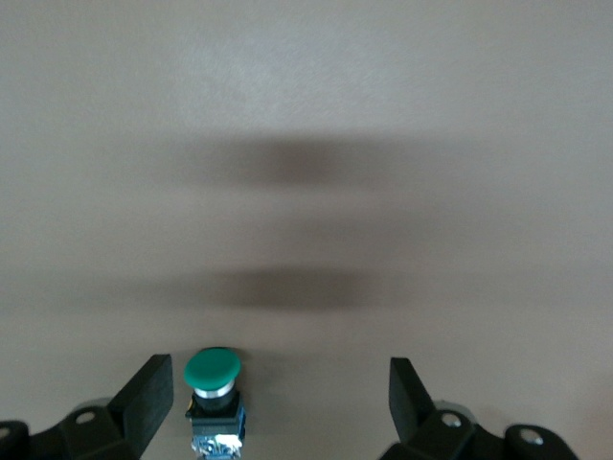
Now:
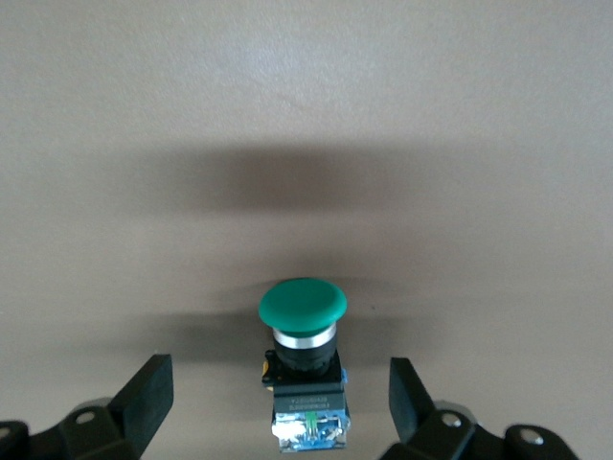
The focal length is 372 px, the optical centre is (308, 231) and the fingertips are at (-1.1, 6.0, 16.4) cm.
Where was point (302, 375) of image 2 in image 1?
[210, 413]
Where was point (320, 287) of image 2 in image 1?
[225, 358]
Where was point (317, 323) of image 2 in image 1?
[219, 382]
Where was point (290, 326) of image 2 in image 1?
[203, 384]
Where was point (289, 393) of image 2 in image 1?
[202, 423]
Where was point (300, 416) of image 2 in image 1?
[208, 438]
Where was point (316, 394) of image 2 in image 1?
[219, 424]
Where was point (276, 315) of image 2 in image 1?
[193, 378]
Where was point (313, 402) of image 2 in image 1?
[217, 430]
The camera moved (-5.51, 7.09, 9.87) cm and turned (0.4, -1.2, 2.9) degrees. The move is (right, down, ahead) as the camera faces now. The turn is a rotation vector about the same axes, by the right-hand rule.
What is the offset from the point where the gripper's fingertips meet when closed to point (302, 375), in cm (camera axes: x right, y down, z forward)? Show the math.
In image 1: (210, 413)
Lens distortion: small
Corrected for the turn = (210, 413) rotated by (-0.4, 1.2, -2.9) degrees = (227, 420)
Disparity in x = 227 − 302 = -75 px
Pixels from centre = 227 − 308 = -81 px
Depth = (focal length × move right − pixels from centre × move ahead) / disparity = (372 × (-5.51) − (-81) × 9.87) / (-75) = (-2049.72 − (-799.47)) / (-75) = -1250.25 / (-75) = 16.7 cm
Right of the camera = (x − centre x) × depth / focal length = (302 − 308) × 16.7 / 372 = -0.3 cm
Down from the camera = (y − centre y) × depth / focal length = (375 − 231) × 16.7 / 372 = 6.5 cm
Offset = (right, down, depth) − fingertips = (-0.3, 6.5, 16.7) − (-1.1, 6.0, 16.4) = (0.8, 0.5, 0.3) cm
Between the fingers? yes
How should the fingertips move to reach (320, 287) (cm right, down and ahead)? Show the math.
In image 1: (225, 358)
Lens distortion: small
Corrected for the turn = (225, 358) rotated by (-0.4, 1.2, -2.9) degrees = (240, 364)
Disparity in x = 240 − 320 = -80 px
Pixels from centre = 240 − 308 = -68 px
Depth = (focal length × move right − pixels from centre × move ahead) / disparity = (372 × (-5.51) − (-68) × 9.87) / (-80) = (-2049.72 − (-671.16)) / (-80) = -1378.56 / (-80) = 17.2 cm
Right of the camera = (x − centre x) × depth / focal length = (320 − 308) × 17.2 / 372 = 0.6 cm
Down from the camera = (y − centre y) × depth / focal length = (287 − 231) × 17.2 / 372 = 2.6 cm
Offset = (right, down, depth) − fingertips = (0.6, 2.6, 17.2) − (-1.1, 6.0, 16.4) = (1.7, -3.4, 0.8) cm
Between the fingers? no
